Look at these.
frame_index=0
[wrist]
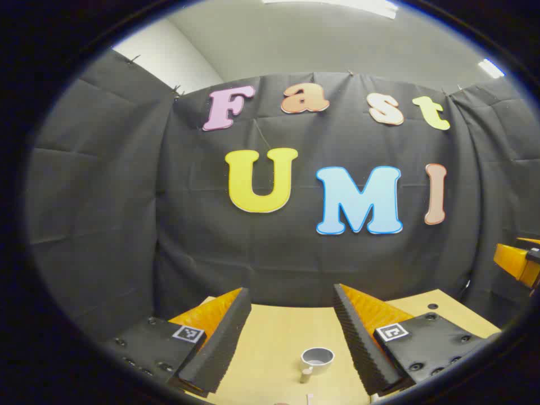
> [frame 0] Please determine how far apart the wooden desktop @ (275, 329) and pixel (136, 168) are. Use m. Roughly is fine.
~1.14 m.
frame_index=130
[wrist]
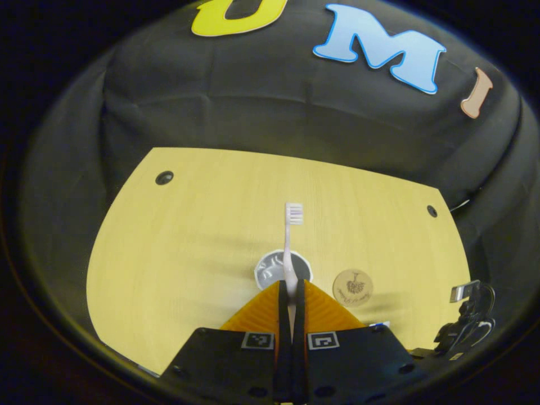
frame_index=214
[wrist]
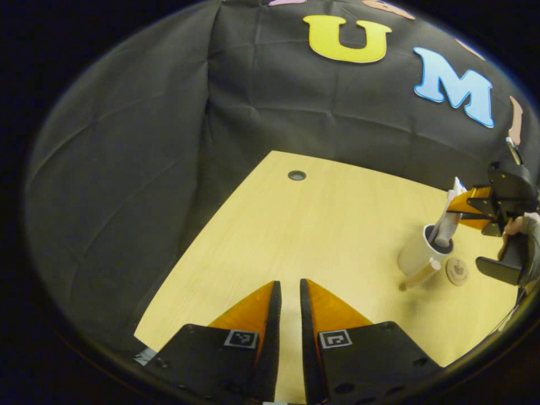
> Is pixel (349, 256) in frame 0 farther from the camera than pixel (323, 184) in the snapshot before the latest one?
Yes.
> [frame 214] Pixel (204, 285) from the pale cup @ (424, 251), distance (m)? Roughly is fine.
~0.39 m.
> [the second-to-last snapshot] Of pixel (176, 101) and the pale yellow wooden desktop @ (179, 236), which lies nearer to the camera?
The pale yellow wooden desktop @ (179, 236).
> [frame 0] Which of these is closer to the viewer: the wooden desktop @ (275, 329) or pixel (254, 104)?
The wooden desktop @ (275, 329).
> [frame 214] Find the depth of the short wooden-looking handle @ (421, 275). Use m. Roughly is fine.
~0.19 m.
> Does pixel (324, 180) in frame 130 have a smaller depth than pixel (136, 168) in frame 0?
Yes.
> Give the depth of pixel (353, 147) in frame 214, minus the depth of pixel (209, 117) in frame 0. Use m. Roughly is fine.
-0.26 m.
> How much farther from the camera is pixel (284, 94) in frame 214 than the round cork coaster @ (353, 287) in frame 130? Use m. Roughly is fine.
0.32 m.
